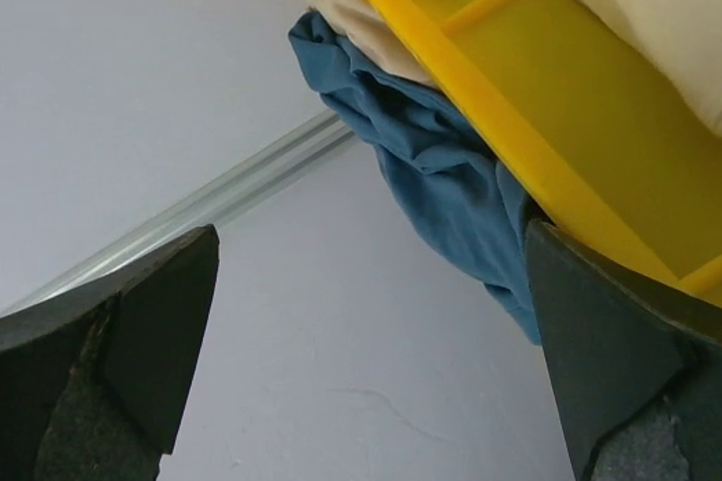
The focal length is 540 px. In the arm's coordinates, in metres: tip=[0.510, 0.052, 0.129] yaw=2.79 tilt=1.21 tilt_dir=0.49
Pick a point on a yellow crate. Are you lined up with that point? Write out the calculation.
Yellow crate: at (590, 91)
Spot straight below the gripper: (715, 32)
Gap right in the image ≈ 0.002 m
Gap up in the image ≈ -0.028 m
Image right, in the arm's axes = (cos(yaw), sin(yaw)) = (cos(2.79), sin(2.79)) = (-0.939, 0.344)
Image up, in the arm's axes = (-sin(yaw), cos(yaw)) = (-0.344, -0.939)
Move = gap right · image right + gap up · image up = 0.002 · (-0.939, 0.344) + (-0.028) · (-0.344, -0.939) = (0.008, 0.027) m
Target = tip + move = (0.510, 0.052) + (0.008, 0.027) = (0.518, 0.079) m
Length of the move = √(0.008² + 0.027²) = 0.028 m
Lined up (within 0.02 m)? 0.028 ≥ 0.02, so no
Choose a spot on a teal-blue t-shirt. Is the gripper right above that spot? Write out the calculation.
Teal-blue t-shirt: at (445, 181)
Spot straight below the gripper: (715, 32)
Gap right in the image ≈ 0.014 m, after correcting for the viewing angle (in raw pixels, the point is left of the landing spot)
Gap up in the image ≈ -0.092 m
Image right, in the arm's axes = (cos(yaw), sin(yaw)) = (cos(2.79), sin(2.79)) = (-0.939, 0.344)
Image up, in the arm's axes = (-sin(yaw), cos(yaw)) = (-0.344, -0.939)
Move = gap right · image right + gap up · image up = 0.014 · (-0.939, 0.344) + (-0.092) · (-0.344, -0.939) = (0.019, 0.091) m
Target = tip + move = (0.510, 0.052) + (0.019, 0.091) = (0.529, 0.143) m
Length of the move = √(0.019² + 0.091²) = 0.093 m
Lined up (within 0.02 m)? 0.093 ≥ 0.02, so no
